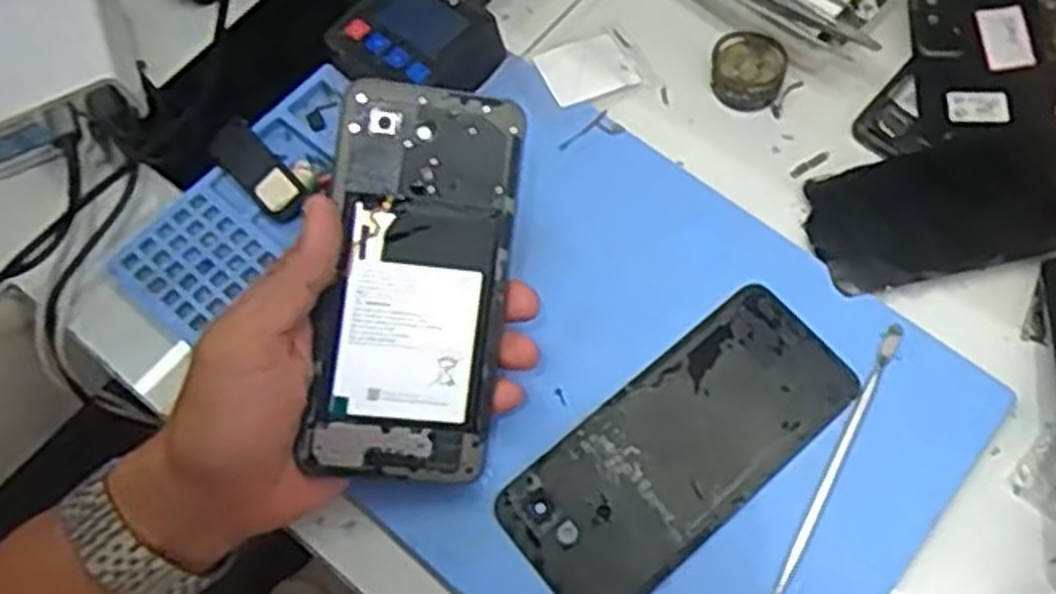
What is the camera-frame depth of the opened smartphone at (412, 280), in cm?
40.2
